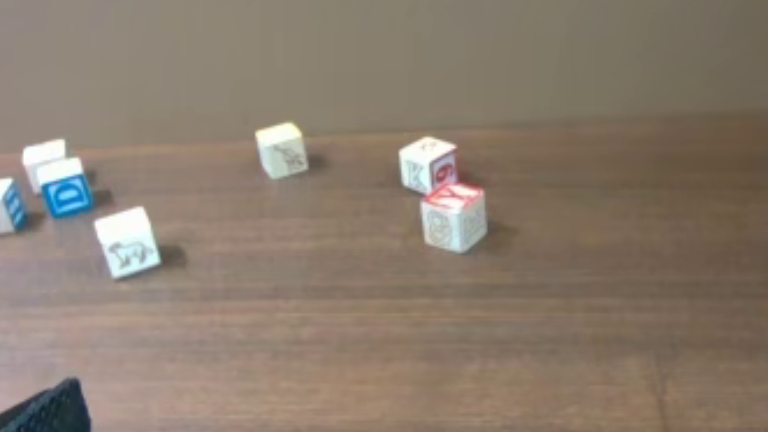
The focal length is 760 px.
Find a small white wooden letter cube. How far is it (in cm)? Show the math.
Position in the image: (455, 203)
Edge pixels: (453, 184), (453, 249)
Apparent size = 249 - 184 = 65 px
True size ≈ 4.0 cm
Distance from the camera = focal length * true size / apparent size = 760 * 4.0 / 65 = 46.8 cm
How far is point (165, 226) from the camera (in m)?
0.526
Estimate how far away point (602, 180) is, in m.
0.532
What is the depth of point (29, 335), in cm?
42.6
